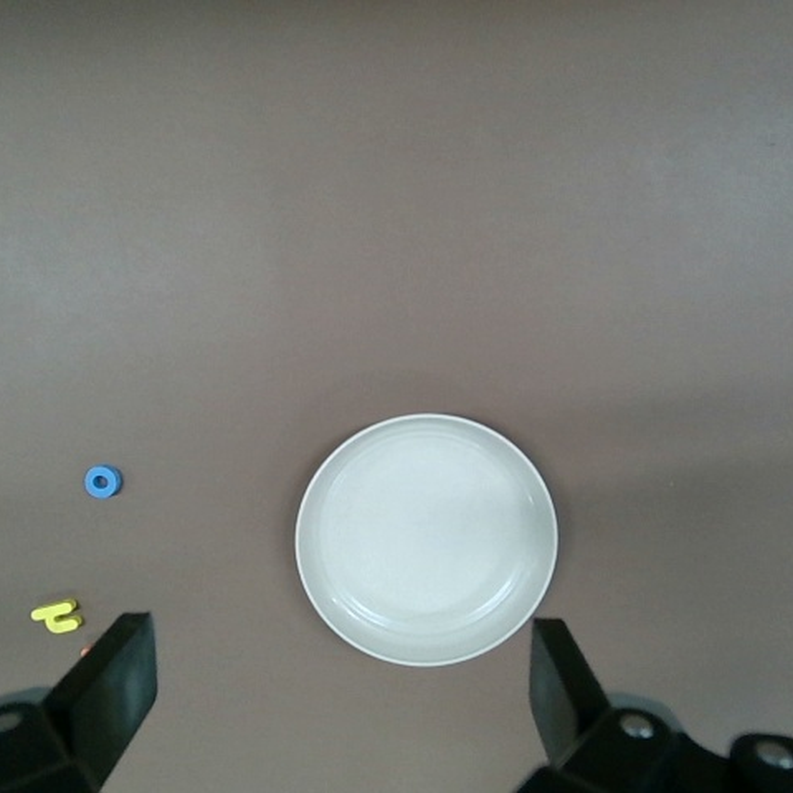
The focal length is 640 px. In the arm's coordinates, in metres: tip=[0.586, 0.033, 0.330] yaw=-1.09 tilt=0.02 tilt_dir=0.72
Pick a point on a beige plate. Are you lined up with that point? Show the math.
Beige plate: pixel (427, 537)
Where the gripper would land: (374, 436)
Offset right in the image ≈ 0.040 m
Offset up in the image ≈ -0.083 m
Image right, in the arm's axes = (cos(yaw), sin(yaw)) = (cos(-1.09), sin(-1.09)) = (0.462, -0.887)
Image up, in the arm's axes = (-sin(yaw), cos(yaw)) = (0.887, 0.462)
Move = offset right × image right + offset up × image up = 0.040 × (0.462, -0.887) + (-0.083) × (0.887, 0.462) = (-0.055, -0.074) m
Target = tip + move = (0.586, 0.033) + (-0.055, -0.074) = (0.531, -0.041) m
Length of the move = √((-0.055)² + (-0.074)²) = 0.092 m
Lined up (within 0.02 m)? 0.092 ≥ 0.02, so no
